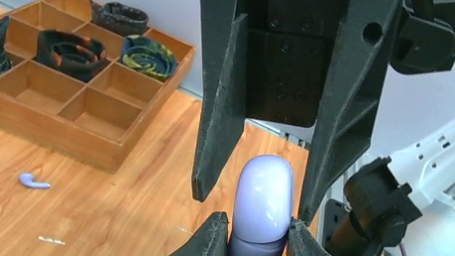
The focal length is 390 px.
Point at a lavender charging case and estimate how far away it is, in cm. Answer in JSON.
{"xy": [264, 200], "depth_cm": 12.9}
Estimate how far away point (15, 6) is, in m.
0.752
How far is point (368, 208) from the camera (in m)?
0.459
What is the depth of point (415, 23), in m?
0.251
